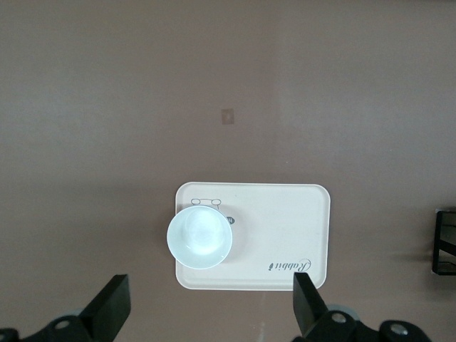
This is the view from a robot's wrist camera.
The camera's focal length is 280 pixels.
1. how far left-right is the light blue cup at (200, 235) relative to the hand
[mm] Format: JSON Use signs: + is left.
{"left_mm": 49}
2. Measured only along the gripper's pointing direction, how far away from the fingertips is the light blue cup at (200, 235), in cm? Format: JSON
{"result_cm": 37.3}
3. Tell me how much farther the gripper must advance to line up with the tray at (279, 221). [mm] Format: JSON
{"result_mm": 389}
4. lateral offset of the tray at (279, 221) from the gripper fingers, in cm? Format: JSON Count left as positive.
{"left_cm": -10.9}
